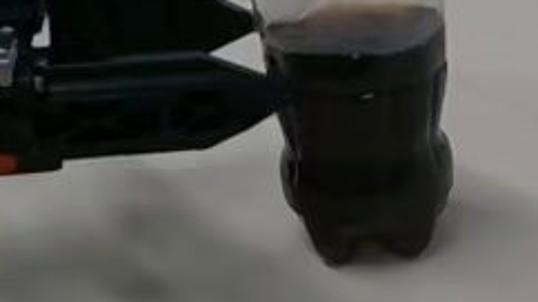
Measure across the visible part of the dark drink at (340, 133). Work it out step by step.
Actual size: about 5.1 cm
Edge pixels: (284, 137), (440, 128)
Apparent size = sqrt((440 - 284)^2 + (137 - 128)^2) = 156 px
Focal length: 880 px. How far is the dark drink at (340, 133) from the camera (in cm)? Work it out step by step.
Depth = focal length * actual size / apparent size = 880 * 5.1 / 156 = 28.8 cm
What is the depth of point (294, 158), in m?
0.294
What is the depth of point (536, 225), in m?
0.310
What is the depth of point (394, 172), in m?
0.286
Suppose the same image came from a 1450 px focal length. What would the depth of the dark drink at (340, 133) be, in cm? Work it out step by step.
Depth = focal length * actual size / apparent size = 1450 * 5.1 / 156 = 47.4 cm
